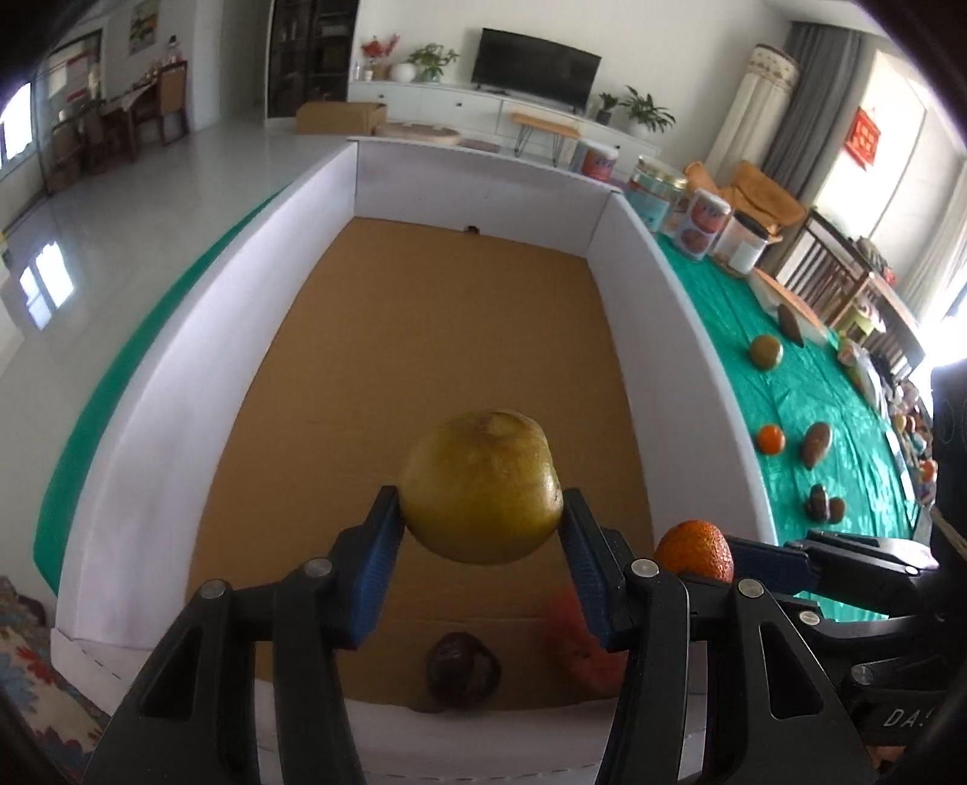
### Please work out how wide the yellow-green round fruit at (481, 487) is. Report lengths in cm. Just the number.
4.5

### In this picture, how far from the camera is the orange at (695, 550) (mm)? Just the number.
94

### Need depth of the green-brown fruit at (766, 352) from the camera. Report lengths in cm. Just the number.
36.7

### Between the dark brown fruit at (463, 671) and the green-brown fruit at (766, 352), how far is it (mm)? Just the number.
474

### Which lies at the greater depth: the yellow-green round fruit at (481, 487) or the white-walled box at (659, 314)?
white-walled box

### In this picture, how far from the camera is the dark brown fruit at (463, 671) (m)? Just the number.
0.137

